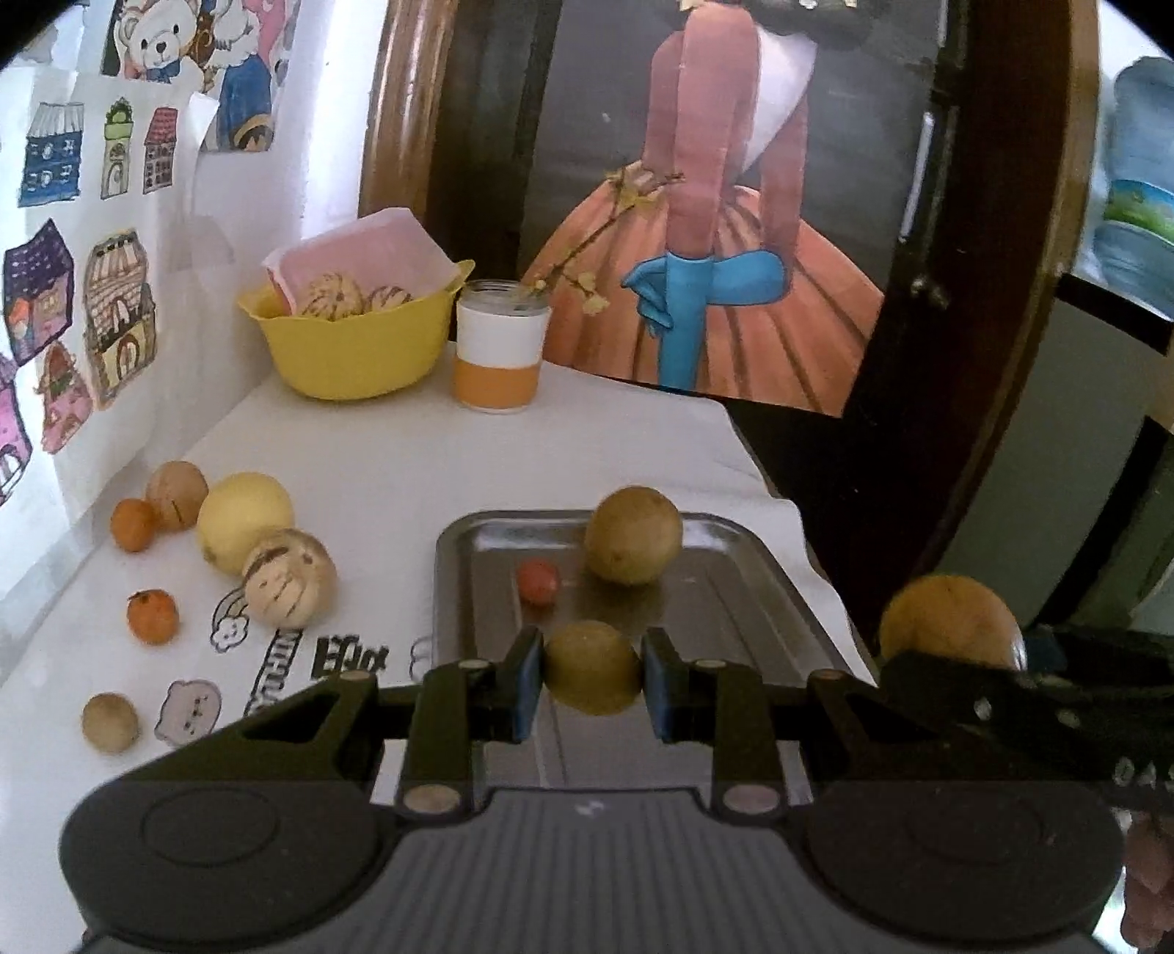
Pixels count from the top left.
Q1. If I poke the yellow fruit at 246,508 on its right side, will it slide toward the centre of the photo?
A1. No

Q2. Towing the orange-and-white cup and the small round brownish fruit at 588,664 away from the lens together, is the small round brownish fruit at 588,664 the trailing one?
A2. Yes

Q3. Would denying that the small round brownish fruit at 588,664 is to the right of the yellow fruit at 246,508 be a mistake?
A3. Yes

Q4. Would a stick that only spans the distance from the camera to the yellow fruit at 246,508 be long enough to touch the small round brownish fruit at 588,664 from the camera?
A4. Yes

